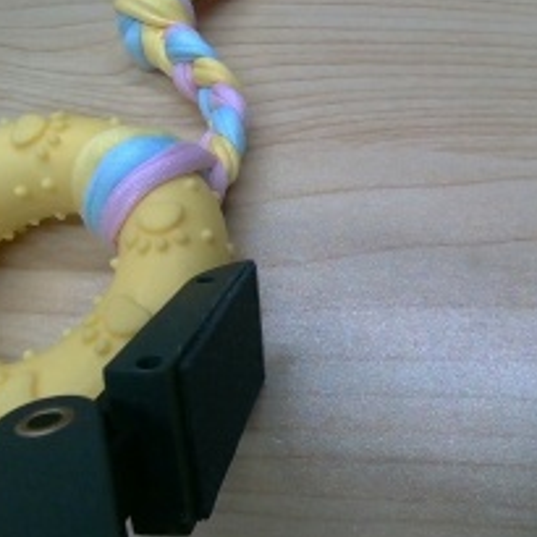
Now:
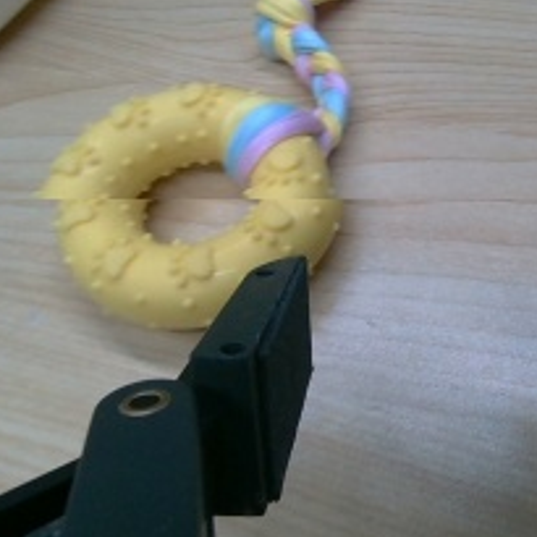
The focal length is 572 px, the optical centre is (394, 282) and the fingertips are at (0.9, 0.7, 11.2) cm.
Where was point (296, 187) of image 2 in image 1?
[178, 252]
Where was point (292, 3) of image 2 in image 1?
out of view
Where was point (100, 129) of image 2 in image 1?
out of view
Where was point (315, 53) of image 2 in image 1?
[197, 61]
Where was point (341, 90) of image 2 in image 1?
[235, 107]
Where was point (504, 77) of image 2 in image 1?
[436, 78]
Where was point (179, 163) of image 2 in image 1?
[25, 221]
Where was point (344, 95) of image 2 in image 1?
[239, 113]
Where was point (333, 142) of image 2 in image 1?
[230, 177]
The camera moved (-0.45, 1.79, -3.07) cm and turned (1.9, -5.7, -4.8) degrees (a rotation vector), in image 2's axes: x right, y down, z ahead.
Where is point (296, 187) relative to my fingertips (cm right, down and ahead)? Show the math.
Same point in image 1: (178, 252)
Lens distortion: small
Without the rotation = (178, 252) rotated by (-1.9, 5.7, 4.8) degrees = (243, 257)
Disparity in y = 257 - 187 = 70 px
Pixels from centre = 257 - 282 = -25 px
Depth = (focal length * move down - pixels from centre * move ahead) / disparity = (572 * 1.79 - (-25) * (-3.07)) / 70 = (1023.88 - 76.75) / 70 = 947.13 / 70 = 13.5 cm
Right of the camera = (x - centre x) * depth / focal length = (296 - 394) * 13.5 / 572 = -2.3 cm
Down from the camera = (y - centre y) * depth / focal length = (187 - 282) * 13.5 / 572 = -2.2 cm
From the fingertips = (right, down, depth) - fingertips = (-2.3, -2.2, 13.5) - (0.9, 0.7, 11.2) = (-3.2, -2.9, 2.3) cm
Between the fingers? no
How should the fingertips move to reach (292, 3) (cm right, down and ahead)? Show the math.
Same point in image 1: out of view, so can't triangulate
Depth ≈ 17.3 cm
Right of the camera = (x - centre x) * depth / focal length = (292 - 394) * 17.3 / 572 = -3.1 cm
Down from the camera = (y - centre y) * depth / focal length = (3 - 282) * 17.3 / 572 = -8.4 cm
From the fingertips = (right, down, depth) - fingertips = (-3.1, -8.4, 17.3) - (0.9, 0.7, 11.2) = (-4.0, -9.1, 6.1) cm
Between the fingers? no
